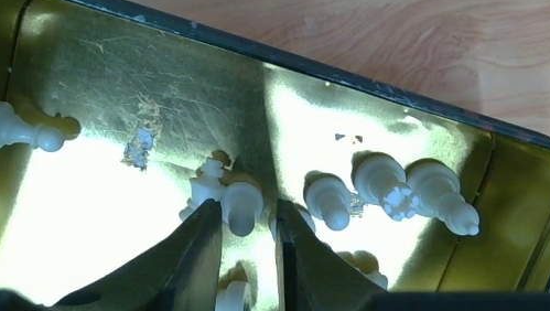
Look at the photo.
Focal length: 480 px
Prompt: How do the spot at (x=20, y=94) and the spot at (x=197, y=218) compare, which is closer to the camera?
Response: spot at (x=197, y=218)

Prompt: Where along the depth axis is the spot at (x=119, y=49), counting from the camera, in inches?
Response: 6.1

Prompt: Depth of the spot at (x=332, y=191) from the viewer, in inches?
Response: 6.6

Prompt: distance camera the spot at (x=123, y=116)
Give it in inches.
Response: 6.3

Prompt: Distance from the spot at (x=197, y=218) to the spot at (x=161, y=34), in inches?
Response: 2.6

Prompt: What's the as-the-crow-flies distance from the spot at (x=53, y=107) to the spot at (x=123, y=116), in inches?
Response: 0.9

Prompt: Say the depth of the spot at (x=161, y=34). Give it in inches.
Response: 6.1

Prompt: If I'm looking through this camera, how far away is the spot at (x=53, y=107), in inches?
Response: 6.2

